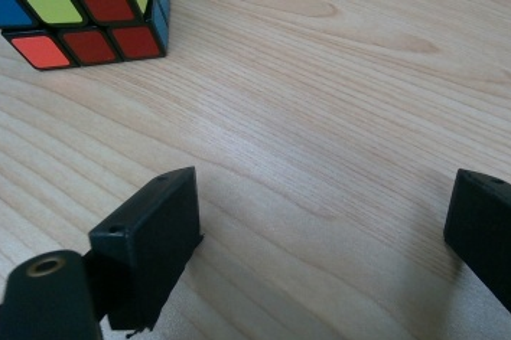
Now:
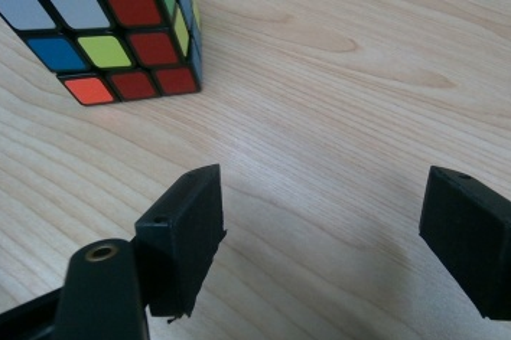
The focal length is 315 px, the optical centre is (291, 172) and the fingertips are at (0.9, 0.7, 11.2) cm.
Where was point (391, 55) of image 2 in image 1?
[373, 20]
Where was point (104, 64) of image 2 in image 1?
[53, 19]
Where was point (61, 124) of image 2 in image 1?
[12, 89]
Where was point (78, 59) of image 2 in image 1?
[23, 14]
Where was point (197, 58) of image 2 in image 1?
[159, 18]
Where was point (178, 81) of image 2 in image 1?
[139, 43]
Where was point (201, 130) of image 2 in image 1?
[163, 95]
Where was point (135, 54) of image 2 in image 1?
[86, 8]
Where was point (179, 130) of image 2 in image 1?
[140, 95]
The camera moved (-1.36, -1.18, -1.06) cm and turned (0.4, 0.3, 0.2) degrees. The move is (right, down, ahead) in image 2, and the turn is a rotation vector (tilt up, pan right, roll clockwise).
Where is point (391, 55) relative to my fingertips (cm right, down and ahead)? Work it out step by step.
Same point in image 1: (373, 20)
Lens distortion: small
Without the rotation = (373, 20) rotated by (-0.4, -0.3, -0.2) degrees = (370, 23)
Disparity in y = 23 - 55 = -32 px
Pixels from centre = 23 - 172 = -149 px
Depth = (focal length × move down - pixels from centre × move ahead) / disparity = (315 × (-1.18) - (-149) × (-1.06)) / (-32) = (-371.7 - 157.94) / (-32) = -529.64 / (-32) = 16.6 cm
Right of the camera = (x - centre x) × depth / focal length = (391 - 291) × 16.6 / 315 = 5.3 cm
Down from the camera = (y - centre y) × depth / focal length = (55 - 172) × 16.6 / 315 = -6.2 cm
Offset = (right, down, depth) - fingertips = (5.3, -6.2, 16.6) - (0.9, 0.7, 11.2) = (4.4, -6.9, 5.4) cm
Between the fingers? no
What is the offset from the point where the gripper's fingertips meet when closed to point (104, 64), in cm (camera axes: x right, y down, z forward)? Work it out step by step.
Same point in image 1: (53, 19)
Lens distortion: small
Without the rotation = (53, 19) rotated by (-0.4, -0.3, -0.2) degrees = (51, 22)
Disparity in x = 51 - 104 = -53 px
Pixels from centre = 51 - 291 = -240 px
Depth = (focal length × move right - pixels from centre × move ahead) / disparity = (315 × (-1.36) - (-240) × (-1.06)) / (-53) = (-428.4 - 254.4) / (-53) = -682.8 / (-53) = 12.9 cm
Right of the camera = (x - centre x) × depth / focal length = (104 - 291) × 12.9 / 315 = -7.7 cm
Down from the camera = (y - centre y) × depth / focal length = (64 - 172) × 12.9 / 315 = -4.4 cm
Offset = (right, down, depth) - fingertips = (-7.7, -4.4, 12.9) - (0.9, 0.7, 11.2) = (-8.6, -5.1, 1.7) cm
Between the fingers? no
